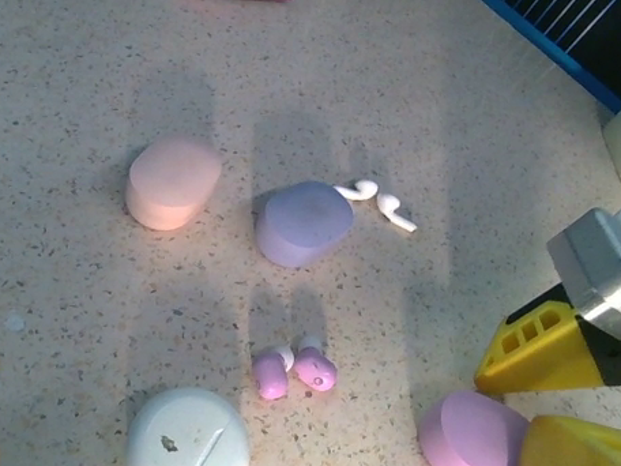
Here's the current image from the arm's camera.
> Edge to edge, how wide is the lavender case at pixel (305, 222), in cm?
About 4 cm, judging by the image.
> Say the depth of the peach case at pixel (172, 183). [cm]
I'd say 27 cm.
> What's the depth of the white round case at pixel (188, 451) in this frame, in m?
Estimated at 0.20 m.
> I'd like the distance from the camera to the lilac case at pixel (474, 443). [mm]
About 239 mm.
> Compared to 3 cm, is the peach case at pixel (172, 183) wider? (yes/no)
yes
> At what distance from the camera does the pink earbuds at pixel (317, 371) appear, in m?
That's 0.25 m.
